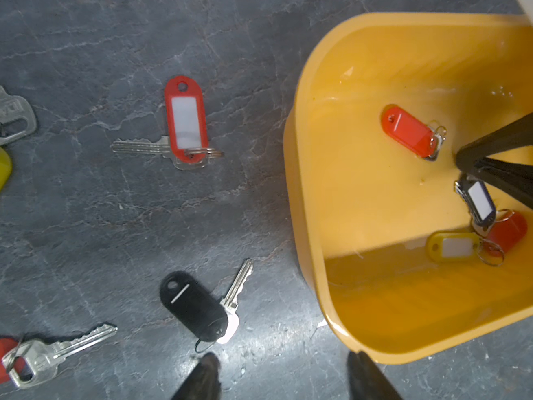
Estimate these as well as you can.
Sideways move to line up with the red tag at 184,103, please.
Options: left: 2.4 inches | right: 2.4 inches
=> left: 2.4 inches
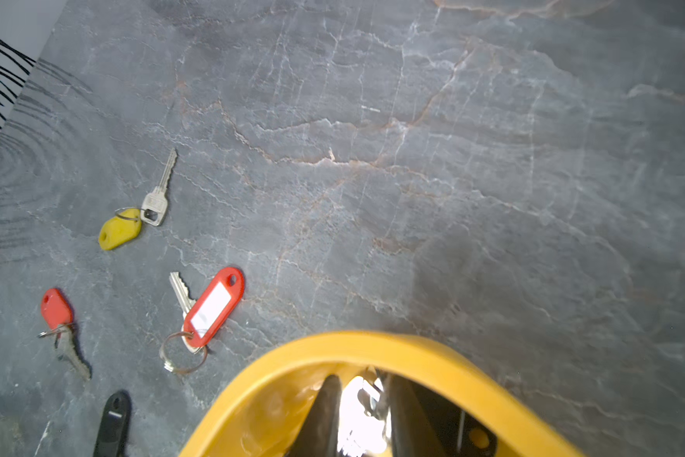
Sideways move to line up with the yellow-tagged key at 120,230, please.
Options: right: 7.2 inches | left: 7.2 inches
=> left: 7.2 inches
